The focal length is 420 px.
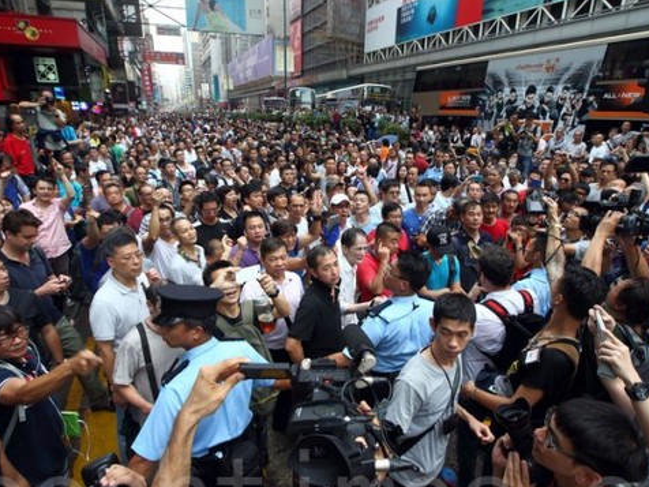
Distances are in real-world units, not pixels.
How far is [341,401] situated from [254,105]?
8199 cm

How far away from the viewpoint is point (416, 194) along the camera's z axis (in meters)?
5.80

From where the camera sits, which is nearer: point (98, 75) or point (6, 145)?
point (6, 145)

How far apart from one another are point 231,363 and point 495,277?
2.11 m

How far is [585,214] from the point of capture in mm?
4086

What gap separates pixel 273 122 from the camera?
3804cm

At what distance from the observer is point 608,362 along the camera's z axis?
1.67 metres

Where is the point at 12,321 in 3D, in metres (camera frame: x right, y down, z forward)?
(-1.73, 0.44, 2.35)

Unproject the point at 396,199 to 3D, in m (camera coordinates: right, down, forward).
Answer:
(1.10, -0.66, 6.36)

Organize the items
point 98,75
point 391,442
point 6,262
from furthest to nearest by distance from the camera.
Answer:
point 98,75
point 6,262
point 391,442

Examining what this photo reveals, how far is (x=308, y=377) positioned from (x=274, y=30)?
278 feet

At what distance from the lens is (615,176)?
22.3 ft

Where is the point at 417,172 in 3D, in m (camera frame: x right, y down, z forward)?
(2.11, -1.59, 9.35)

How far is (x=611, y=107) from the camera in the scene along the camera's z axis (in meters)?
13.0

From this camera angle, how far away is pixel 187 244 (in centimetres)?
429

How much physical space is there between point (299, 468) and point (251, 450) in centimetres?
97

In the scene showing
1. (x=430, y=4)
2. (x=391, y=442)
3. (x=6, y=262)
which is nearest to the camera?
(x=391, y=442)

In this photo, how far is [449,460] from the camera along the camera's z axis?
3.42 m

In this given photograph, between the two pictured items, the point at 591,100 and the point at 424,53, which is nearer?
the point at 591,100

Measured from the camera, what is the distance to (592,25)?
17891 millimetres

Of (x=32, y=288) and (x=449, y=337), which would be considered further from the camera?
(x=32, y=288)

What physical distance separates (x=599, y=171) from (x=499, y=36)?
1970 cm

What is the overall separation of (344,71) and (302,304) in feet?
157
